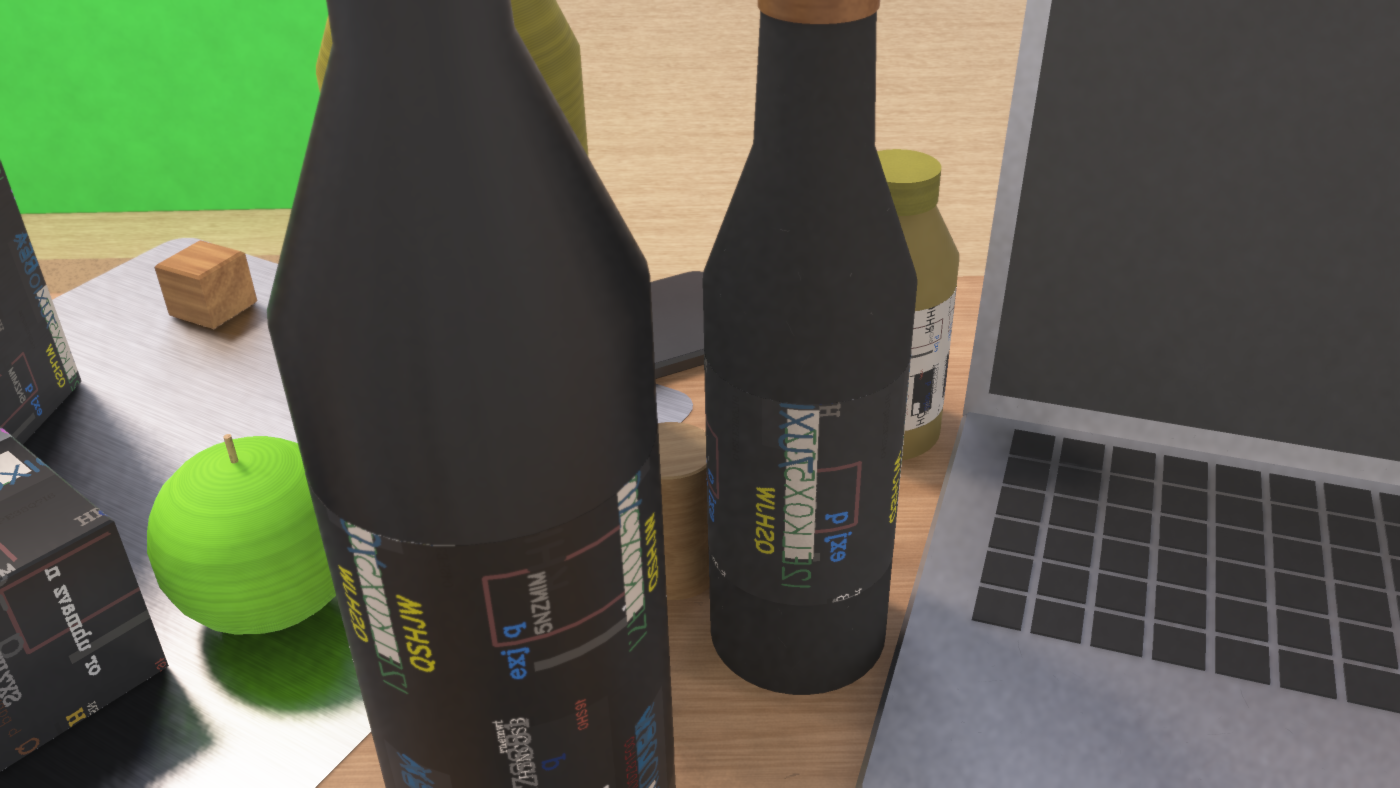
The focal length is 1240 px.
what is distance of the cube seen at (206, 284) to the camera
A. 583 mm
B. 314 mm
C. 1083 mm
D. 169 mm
A
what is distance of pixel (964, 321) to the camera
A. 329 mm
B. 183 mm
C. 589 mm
C
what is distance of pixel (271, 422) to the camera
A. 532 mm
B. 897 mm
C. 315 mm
A
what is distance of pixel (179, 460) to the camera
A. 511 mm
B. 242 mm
A
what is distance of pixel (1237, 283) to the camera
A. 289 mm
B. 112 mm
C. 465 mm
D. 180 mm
C
